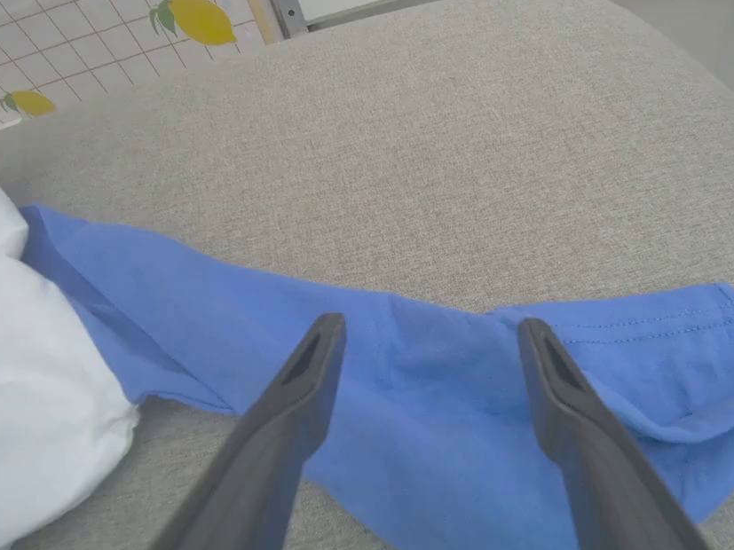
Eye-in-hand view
**Compared with point x=683, y=425, is point x=106, y=43 closer to the camera?**
no

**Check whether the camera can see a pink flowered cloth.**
no

**Q: distance between point x=86, y=457 and the blue cloth at x=425, y=387, in cm? If something is missing from the image, reply 'missing'.**
11.8 centimetres

**Depth reading at point x=684, y=31, in cm?**
83.3 centimetres

